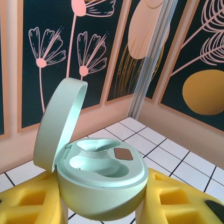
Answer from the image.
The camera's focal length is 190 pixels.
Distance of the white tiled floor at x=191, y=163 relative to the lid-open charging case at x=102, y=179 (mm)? 700
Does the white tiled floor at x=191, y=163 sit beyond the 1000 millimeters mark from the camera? no
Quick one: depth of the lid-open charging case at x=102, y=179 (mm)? 68
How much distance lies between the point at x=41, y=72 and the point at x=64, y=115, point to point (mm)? 385
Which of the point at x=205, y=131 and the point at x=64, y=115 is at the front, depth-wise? point at x=64, y=115
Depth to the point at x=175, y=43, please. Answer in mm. 758
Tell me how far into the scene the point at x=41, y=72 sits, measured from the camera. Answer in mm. 422
